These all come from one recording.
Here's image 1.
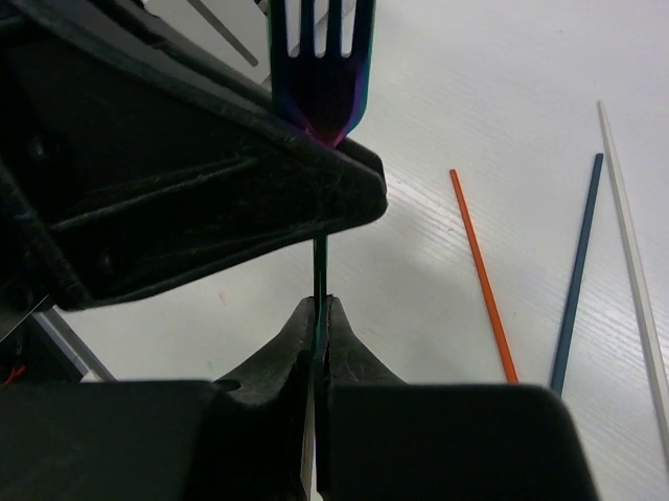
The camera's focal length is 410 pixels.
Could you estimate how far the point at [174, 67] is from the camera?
About 88mm.
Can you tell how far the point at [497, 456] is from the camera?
Maybe 30mm.
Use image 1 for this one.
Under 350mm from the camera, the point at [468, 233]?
yes
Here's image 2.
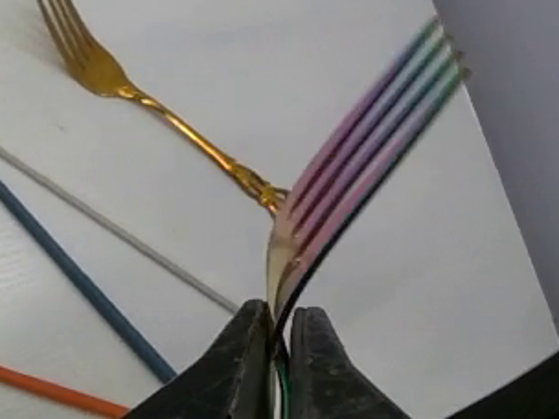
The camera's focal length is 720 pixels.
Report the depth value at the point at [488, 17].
695mm.
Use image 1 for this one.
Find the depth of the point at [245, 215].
102mm, roughly.
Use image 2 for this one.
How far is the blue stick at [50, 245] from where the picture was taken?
It's roughly 314mm from the lens.
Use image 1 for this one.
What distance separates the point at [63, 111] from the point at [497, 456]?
roughly 99mm
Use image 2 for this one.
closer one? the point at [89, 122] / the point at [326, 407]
The point at [326, 407] is closer.
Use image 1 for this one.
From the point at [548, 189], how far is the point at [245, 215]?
My estimate is 226mm.
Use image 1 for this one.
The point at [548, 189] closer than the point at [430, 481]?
no
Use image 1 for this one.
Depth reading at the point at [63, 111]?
Depth: 85mm.
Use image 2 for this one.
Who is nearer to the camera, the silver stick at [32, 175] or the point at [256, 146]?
Going with the silver stick at [32, 175].
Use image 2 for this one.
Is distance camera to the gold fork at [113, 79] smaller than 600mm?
yes
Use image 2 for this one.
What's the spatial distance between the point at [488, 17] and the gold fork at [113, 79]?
Close to 452mm.
